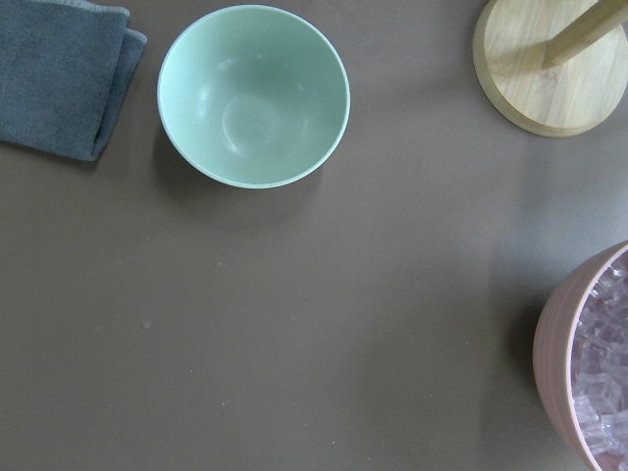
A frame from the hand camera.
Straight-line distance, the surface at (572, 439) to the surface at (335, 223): 22.3 cm.
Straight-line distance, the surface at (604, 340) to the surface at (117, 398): 37.1 cm.
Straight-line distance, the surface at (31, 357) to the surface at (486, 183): 38.9 cm.
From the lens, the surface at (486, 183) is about 39.6 cm away.
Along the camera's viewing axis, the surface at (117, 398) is 34.0 cm out.
